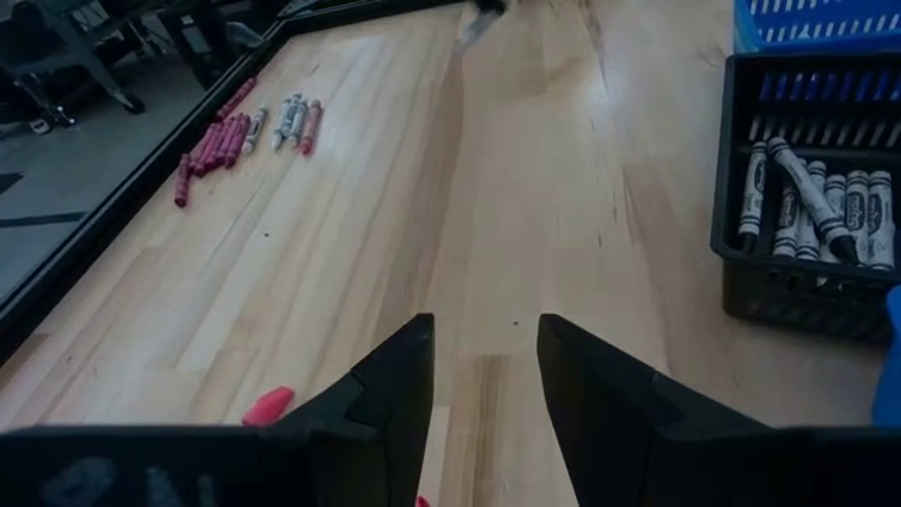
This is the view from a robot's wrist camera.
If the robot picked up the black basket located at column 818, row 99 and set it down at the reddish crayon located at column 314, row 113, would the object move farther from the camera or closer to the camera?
farther
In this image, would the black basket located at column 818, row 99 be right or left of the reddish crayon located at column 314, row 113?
right
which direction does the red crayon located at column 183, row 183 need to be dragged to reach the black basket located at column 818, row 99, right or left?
right
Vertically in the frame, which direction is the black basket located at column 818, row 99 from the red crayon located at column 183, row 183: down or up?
up
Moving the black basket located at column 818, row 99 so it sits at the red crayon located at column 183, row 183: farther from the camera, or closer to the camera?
farther
